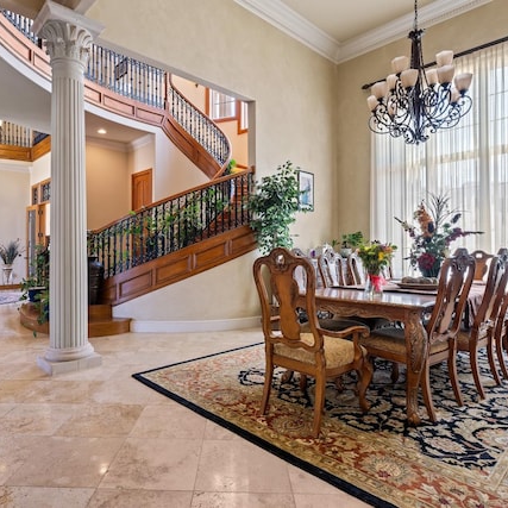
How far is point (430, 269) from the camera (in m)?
3.34
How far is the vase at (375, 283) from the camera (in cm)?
298.8
